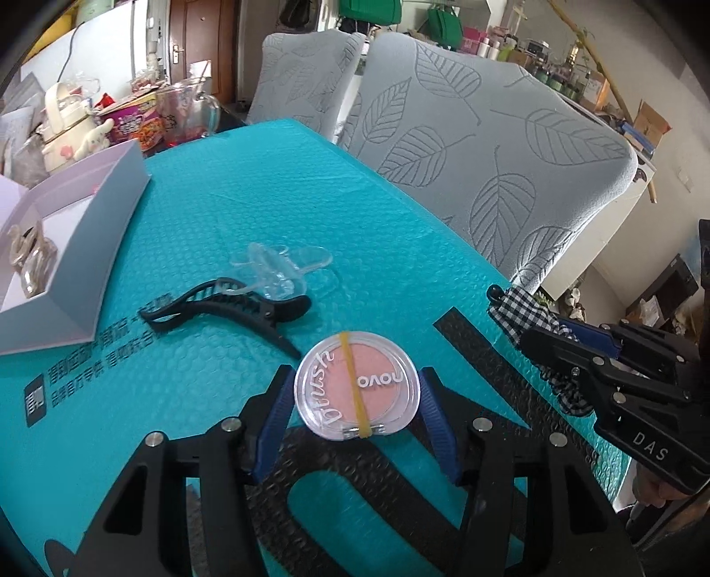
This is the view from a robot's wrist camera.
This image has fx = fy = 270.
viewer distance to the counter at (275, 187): 0.240 m
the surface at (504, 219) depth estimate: 0.302 m
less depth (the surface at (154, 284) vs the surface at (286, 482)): the surface at (286, 482)
